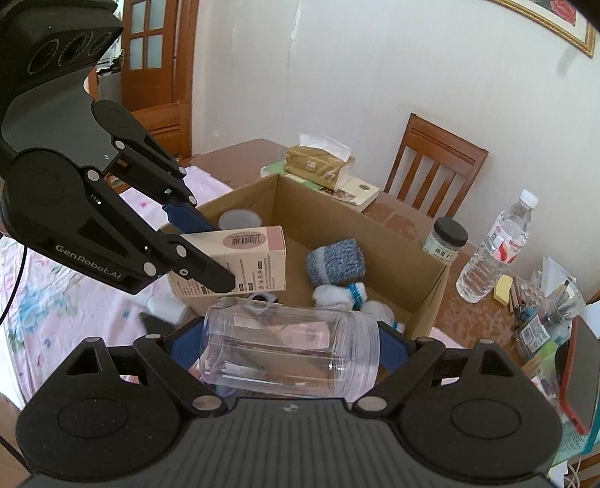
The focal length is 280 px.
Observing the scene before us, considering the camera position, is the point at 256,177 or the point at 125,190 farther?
the point at 256,177

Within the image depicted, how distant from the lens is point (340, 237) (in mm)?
405

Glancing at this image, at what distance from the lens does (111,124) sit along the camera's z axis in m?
0.126

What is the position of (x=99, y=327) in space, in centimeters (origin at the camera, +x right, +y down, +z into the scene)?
(-24.8, 9.0, 29.3)

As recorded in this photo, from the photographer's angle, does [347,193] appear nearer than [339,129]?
Yes

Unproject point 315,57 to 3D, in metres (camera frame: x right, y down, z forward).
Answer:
(0.136, -1.051, 1.196)

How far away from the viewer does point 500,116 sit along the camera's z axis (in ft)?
2.625

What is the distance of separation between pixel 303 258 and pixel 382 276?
127 mm

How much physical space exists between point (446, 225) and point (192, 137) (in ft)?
7.421

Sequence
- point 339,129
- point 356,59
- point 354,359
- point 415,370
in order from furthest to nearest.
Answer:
point 339,129 → point 356,59 → point 354,359 → point 415,370

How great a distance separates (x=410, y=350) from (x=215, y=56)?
217.7cm

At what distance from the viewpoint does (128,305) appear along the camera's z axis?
327 millimetres

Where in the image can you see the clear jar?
[288,356]

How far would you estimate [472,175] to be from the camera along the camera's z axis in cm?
96.2

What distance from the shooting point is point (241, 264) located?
0.181 m

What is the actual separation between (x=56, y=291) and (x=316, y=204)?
42.2cm

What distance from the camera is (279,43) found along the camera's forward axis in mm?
1262

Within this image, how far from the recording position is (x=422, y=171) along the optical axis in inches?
44.80
